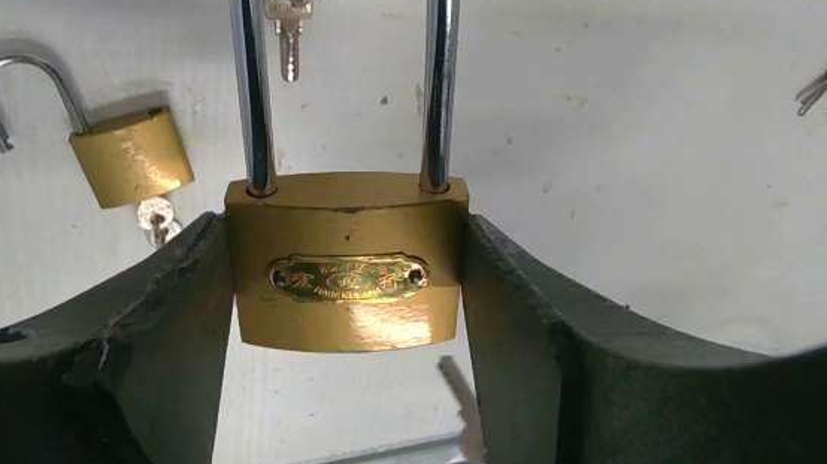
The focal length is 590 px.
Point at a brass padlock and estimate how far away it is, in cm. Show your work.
Position in the image: (344, 255)
Opposite edges: (241, 103), (451, 103)
Size in the image = 451 - 241 = 210 px
Real size ~ 4.6 cm
Depth = focal length * real size / size in the image = 590 * 4.6 / 210 = 12.9 cm
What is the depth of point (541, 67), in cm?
26.9
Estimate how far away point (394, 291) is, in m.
0.141
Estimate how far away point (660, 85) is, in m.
0.300
